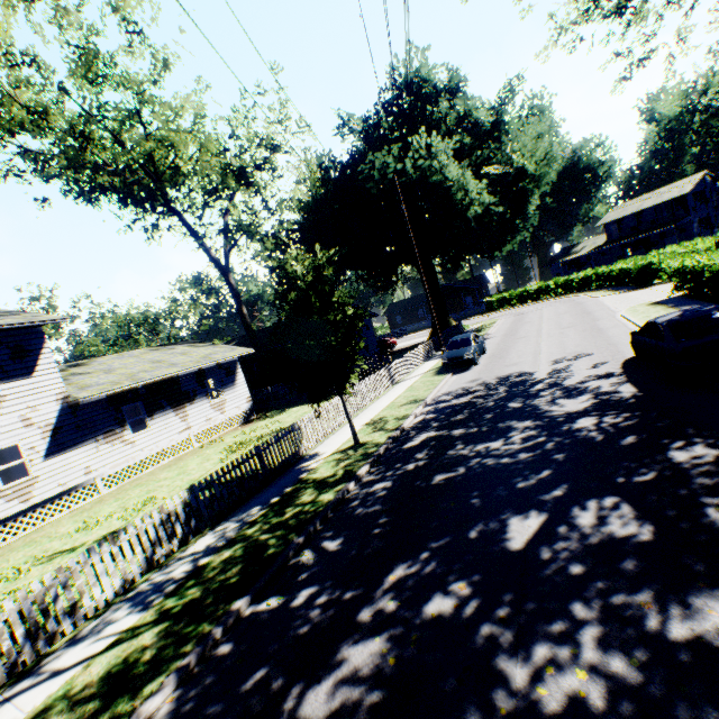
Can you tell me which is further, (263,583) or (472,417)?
(472,417)

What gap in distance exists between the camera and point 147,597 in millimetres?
7203

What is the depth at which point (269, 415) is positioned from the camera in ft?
80.5

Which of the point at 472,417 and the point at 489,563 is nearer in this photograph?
the point at 489,563

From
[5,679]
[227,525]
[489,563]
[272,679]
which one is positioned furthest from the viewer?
[227,525]

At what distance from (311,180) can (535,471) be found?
28934mm

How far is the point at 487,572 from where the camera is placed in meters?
5.34

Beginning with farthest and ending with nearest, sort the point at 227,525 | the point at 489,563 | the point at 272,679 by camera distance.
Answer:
the point at 227,525 → the point at 489,563 → the point at 272,679

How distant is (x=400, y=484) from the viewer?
8.91m

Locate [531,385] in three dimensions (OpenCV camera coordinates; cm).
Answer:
(648, 99, 1350)

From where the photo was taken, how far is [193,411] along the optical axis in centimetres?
2122

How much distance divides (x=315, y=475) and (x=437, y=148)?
29.8 meters

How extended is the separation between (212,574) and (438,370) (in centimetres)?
1667

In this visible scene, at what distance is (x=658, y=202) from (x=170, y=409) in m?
61.8

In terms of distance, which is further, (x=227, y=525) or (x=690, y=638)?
(x=227, y=525)

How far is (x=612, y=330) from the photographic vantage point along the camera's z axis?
18.5 metres

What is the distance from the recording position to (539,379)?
46.1ft

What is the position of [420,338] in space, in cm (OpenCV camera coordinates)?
(794, -270, 4662)

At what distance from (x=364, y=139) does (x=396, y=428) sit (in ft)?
107

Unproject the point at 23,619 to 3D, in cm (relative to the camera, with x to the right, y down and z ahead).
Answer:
(-743, 574, 794)

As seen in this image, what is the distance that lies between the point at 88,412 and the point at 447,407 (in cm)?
1624

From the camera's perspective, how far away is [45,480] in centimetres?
1488

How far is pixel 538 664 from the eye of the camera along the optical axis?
3877mm
